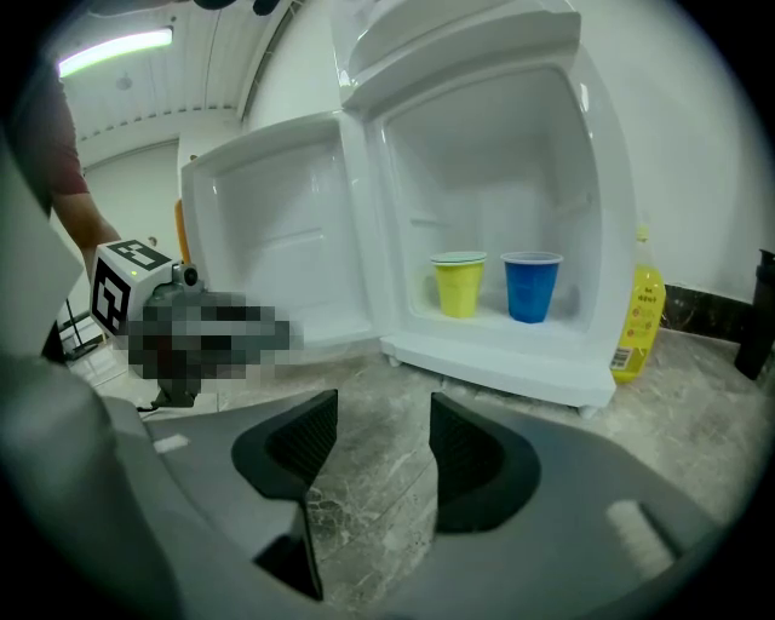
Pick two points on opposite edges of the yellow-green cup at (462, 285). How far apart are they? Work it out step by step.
True size ~ 5.5 cm
Endpoints: (437, 285), (480, 285)
Size in the image = 480 - 437 = 43 px
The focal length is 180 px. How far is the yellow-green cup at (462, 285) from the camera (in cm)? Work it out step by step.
Distance from the camera = focal length * true size / size in the image = 180 * 5.5 / 43 = 23.0 cm
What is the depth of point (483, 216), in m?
0.294
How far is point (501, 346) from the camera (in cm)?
19.7
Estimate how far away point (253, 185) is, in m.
0.223
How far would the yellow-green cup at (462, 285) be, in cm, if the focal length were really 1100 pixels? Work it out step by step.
Distance from the camera = focal length * true size / size in the image = 1100 * 5.5 / 43 = 140.7 cm
